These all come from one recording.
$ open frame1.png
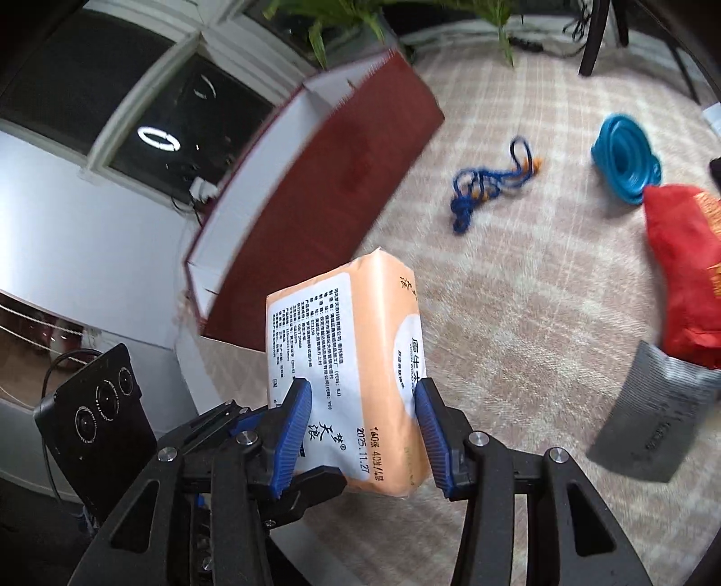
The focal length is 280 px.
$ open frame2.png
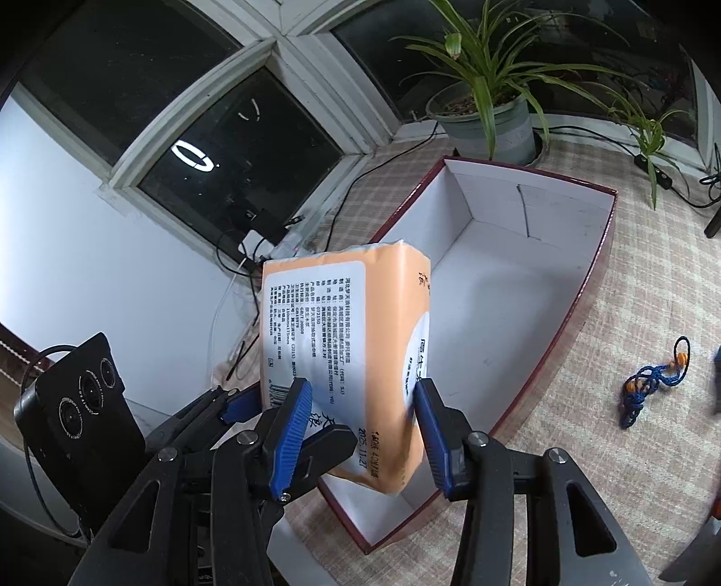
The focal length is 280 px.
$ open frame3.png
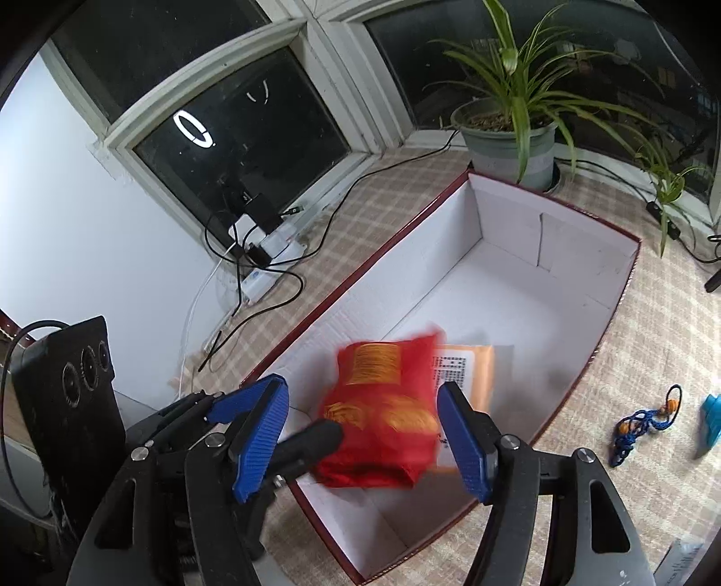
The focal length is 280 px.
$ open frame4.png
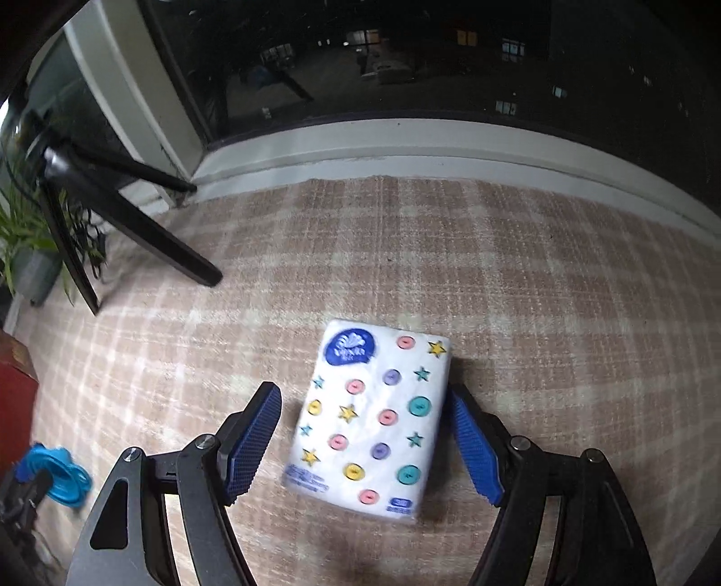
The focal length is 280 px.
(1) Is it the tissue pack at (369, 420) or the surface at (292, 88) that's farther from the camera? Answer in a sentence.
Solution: The surface at (292, 88), it's more distant.
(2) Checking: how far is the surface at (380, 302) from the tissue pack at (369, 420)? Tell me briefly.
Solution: Best guess: 6.5 centimeters.
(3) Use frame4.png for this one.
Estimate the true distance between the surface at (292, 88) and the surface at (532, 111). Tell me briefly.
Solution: Close to 20.6 centimeters.
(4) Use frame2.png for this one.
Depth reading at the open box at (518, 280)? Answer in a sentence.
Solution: It's about 25.6 centimeters away.
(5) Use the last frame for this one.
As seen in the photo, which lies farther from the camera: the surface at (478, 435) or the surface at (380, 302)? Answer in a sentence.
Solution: The surface at (380, 302) is further.
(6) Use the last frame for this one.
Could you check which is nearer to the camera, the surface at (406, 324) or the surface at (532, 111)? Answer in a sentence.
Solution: The surface at (406, 324) sits closer.
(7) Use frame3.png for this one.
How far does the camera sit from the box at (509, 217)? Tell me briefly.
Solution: About 24.8 centimeters from the camera.
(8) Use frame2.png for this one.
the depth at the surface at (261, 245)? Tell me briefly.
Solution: Maybe 46.2 centimeters.
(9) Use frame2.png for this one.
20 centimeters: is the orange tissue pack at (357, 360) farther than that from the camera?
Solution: No
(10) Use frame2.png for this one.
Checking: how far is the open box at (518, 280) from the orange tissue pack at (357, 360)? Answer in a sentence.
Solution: It's about 22.7 centimeters.
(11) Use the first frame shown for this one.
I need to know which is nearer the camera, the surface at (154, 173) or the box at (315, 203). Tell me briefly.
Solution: The box at (315, 203), I think.
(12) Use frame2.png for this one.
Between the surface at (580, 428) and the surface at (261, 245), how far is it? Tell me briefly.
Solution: approx 51.5 centimeters
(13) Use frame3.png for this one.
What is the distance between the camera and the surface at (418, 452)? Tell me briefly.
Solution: Approximately 15.8 centimeters.
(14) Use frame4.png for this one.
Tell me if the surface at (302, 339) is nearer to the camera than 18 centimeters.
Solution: Yes
